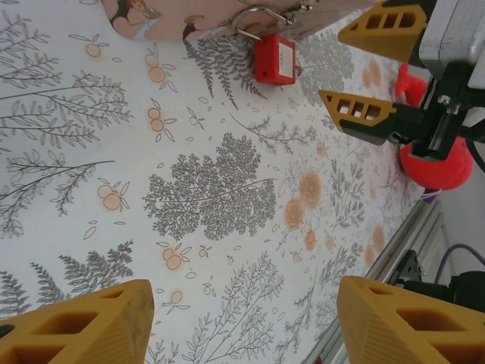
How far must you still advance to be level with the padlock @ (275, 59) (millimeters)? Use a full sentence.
The forward distance from the fingertips along the gripper's pointing direction to the padlock @ (275, 59) is 211 millimeters.
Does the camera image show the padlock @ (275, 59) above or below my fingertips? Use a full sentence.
The padlock @ (275, 59) appears above the fingertips in the camera image.
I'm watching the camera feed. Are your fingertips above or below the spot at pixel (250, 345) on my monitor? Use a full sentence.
In the frame, the fingertips are above the spot at pixel (250, 345).
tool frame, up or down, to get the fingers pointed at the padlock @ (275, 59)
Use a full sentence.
For pointing at the padlock @ (275, 59), the required vertical shift in the tool frame is up.
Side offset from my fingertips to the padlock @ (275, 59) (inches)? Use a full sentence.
The arm's lateral step to align the jaws with the padlock @ (275, 59) is 1.1 inches to the right.
